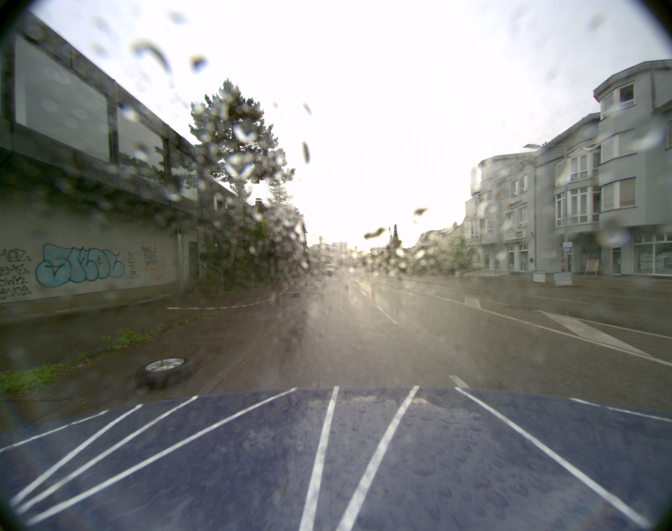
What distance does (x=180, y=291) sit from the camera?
12314mm

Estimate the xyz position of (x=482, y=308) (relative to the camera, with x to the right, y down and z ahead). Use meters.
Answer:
(5.32, 1.47, 8.64)

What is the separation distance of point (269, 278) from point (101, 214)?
13306mm

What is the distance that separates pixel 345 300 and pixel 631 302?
11292 millimetres

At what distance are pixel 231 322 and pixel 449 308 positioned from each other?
303 inches

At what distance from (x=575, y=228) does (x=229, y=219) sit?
23.6 m

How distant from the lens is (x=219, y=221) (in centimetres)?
1632

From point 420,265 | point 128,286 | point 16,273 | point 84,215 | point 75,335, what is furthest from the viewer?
point 420,265

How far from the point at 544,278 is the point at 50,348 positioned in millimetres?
21985

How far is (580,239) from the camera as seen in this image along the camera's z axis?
718 inches

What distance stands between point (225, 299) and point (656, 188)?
23945mm

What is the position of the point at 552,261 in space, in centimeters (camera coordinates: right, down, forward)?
(1697, -54, 1864)

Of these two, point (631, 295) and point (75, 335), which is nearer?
point (75, 335)

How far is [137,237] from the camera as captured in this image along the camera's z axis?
9964 mm

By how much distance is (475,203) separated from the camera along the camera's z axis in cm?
2738

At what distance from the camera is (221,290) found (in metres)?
13.9

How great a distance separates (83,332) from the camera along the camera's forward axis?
18.6 feet

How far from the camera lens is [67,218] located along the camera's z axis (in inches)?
289

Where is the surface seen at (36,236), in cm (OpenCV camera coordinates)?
(-837, -89, 658)

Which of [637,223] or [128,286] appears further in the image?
[637,223]

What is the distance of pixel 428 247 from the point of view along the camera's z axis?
2615 inches

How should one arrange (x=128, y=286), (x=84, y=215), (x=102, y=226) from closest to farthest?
(x=84, y=215)
(x=102, y=226)
(x=128, y=286)
